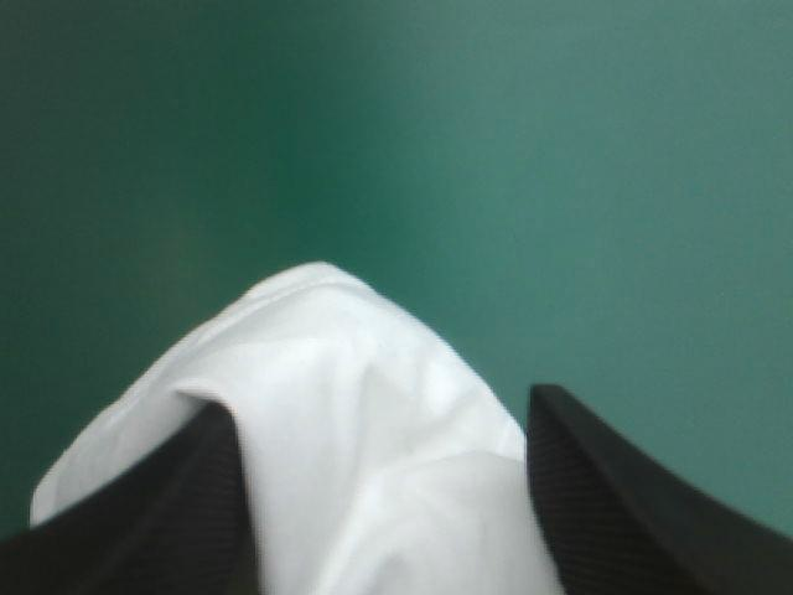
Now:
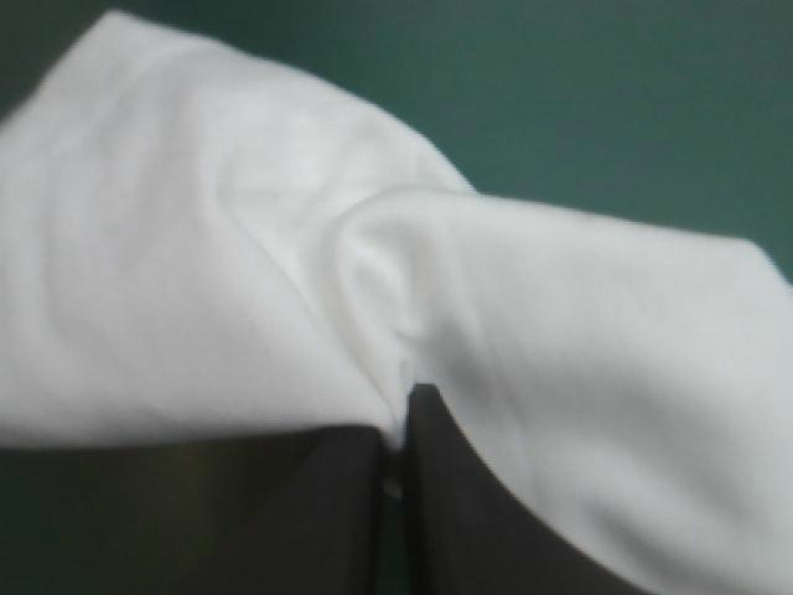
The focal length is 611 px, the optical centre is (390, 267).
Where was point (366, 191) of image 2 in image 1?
[469, 442]
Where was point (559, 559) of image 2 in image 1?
on the gripper
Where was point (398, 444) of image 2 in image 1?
on the gripper
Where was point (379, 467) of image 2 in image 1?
on the gripper
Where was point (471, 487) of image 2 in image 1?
on the gripper
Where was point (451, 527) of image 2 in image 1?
on the gripper
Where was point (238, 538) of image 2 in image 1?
on the gripper
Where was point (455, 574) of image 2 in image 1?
on the gripper
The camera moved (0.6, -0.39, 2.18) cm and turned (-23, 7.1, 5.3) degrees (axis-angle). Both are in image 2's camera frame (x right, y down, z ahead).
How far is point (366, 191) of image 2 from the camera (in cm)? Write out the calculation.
Same point in image 1: (469, 442)
Lens distortion: small
Corrected for the turn = (469, 442) rotated by (23, -7.1, -5.3) degrees = (395, 187)
Shift in x = 395 - 366 = 29 px
Pixels from centre = 395 - 390 = 5 px
Depth = (focal length * move right - pixels from centre * move ahead) / shift = (611 * 0.6 - 5 * 2.18) / 29 = (366.6 - 10.9) / 29 = 355.7 / 29 = 12.3 cm
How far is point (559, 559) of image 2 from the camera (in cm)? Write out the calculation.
Same point in image 1: it moves with the camera, so can't triangulate
Estimated depth ~ 6.4 cm
